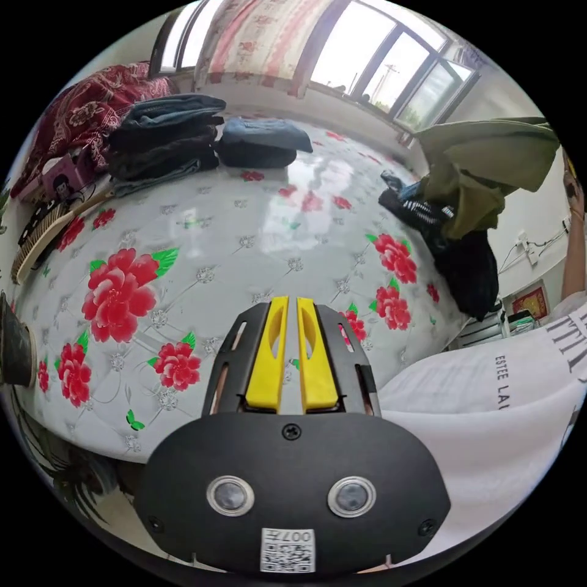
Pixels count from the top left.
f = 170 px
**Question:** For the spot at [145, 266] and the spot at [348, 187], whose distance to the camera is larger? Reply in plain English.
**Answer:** Between the spot at [145, 266] and the spot at [348, 187], the greater distance from the camera belongs to the spot at [348, 187].

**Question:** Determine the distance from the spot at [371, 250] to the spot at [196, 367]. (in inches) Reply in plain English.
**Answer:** distance from the spot at [371, 250] to the spot at [196, 367] is roughly 25.1 inches

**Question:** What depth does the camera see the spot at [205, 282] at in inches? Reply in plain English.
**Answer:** Seen from the camera, the spot at [205, 282] lies at a depth of 14.4 inches.

